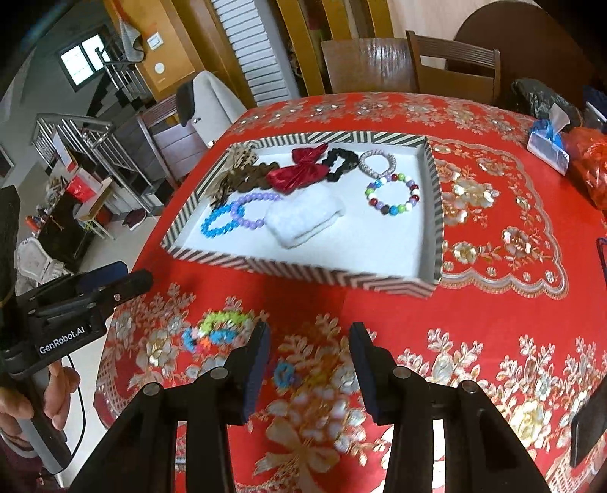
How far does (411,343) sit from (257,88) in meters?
1.21

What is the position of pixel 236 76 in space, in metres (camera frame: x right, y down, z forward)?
(-0.327, -0.914, 0.792)

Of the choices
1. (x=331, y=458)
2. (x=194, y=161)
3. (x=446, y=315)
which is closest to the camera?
(x=331, y=458)

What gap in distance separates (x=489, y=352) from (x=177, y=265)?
1.256ft

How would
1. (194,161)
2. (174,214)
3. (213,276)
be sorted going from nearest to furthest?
(213,276)
(174,214)
(194,161)

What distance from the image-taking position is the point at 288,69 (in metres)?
0.84

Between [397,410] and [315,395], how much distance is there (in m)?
0.13

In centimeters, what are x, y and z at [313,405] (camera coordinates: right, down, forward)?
(0.7, 11.5, 17.3)

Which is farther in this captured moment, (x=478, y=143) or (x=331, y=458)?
(x=478, y=143)

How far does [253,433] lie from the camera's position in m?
0.17

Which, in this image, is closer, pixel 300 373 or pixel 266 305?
pixel 300 373

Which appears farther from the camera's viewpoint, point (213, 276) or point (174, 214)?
point (174, 214)

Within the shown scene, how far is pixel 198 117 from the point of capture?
27.96 inches

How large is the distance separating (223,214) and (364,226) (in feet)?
0.65

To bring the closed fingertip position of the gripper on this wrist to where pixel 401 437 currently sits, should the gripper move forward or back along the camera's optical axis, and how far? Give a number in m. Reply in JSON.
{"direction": "back", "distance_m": 0.082}

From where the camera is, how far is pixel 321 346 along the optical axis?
19.8cm

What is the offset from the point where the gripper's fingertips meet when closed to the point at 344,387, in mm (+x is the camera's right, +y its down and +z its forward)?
(31, 62, 46)

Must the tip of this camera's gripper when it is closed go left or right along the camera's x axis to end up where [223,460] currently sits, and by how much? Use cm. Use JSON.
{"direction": "left", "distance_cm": 2.2}

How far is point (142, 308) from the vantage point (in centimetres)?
27.6

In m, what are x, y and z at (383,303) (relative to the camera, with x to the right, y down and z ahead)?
(0.070, 0.031, 0.203)

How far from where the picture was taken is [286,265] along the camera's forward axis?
0.21 m

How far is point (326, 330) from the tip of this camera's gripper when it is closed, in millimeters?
79

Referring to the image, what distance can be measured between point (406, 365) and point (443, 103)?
564 mm

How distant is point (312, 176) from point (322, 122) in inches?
8.37

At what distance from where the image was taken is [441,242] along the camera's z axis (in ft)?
0.58

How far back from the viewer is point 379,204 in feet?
0.81

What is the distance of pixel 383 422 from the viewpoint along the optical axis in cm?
6.2
